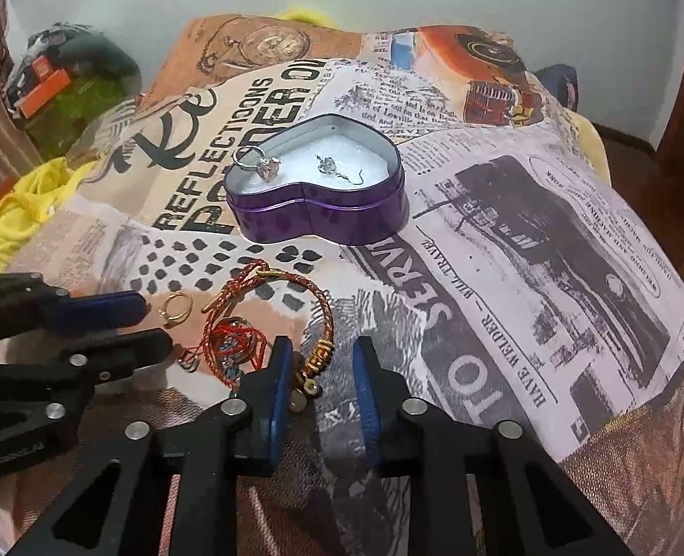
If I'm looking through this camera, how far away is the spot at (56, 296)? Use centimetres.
around 10.8 centimetres

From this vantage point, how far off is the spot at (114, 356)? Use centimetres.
around 10.4 centimetres

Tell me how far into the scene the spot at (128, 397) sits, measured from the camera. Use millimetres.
around 116 millimetres

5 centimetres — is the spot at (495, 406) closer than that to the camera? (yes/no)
no

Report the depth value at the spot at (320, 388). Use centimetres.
around 11.9 centimetres

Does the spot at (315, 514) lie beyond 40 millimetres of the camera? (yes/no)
yes

